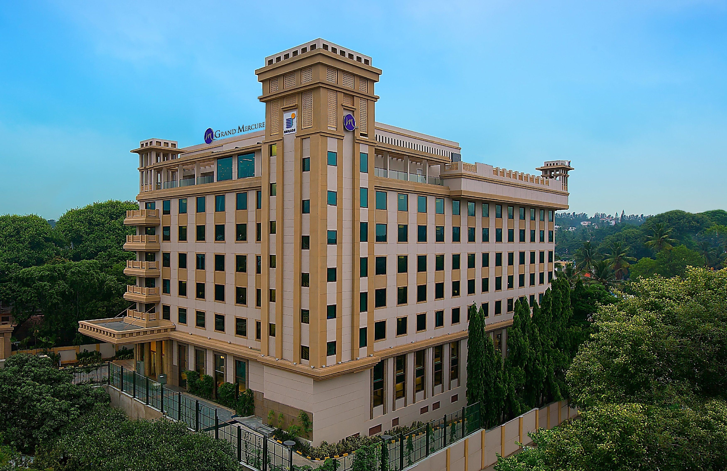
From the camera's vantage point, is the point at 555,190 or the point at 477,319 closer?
the point at 477,319

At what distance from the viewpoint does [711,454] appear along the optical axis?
15.6 m

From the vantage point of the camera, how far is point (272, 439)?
1076 inches

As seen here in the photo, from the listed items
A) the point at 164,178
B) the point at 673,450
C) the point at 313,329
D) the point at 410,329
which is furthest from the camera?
the point at 164,178

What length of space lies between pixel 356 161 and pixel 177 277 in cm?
1999

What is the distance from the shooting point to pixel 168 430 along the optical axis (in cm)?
2380

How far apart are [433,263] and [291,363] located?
13251mm

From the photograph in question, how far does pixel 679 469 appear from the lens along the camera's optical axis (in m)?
15.9

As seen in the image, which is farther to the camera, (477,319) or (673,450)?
(477,319)

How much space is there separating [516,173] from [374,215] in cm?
1882

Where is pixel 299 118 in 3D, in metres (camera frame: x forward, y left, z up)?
(28.34, 3.89, 7.09)

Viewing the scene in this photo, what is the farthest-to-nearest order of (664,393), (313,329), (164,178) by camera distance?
(164,178), (313,329), (664,393)

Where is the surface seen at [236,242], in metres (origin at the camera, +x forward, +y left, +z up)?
(34.03, 9.17, -0.53)

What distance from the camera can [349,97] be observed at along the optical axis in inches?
1142

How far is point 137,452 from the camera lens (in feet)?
71.6

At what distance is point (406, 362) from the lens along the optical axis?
32781mm

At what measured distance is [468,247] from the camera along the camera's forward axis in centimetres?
3862

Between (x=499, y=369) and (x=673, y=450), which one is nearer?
(x=673, y=450)

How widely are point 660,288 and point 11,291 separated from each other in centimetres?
5858

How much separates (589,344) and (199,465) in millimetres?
20249

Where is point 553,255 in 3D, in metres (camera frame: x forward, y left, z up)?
(50.50, -20.44, -2.20)

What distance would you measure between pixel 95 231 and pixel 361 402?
62.5 meters

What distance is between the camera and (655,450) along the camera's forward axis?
16219mm
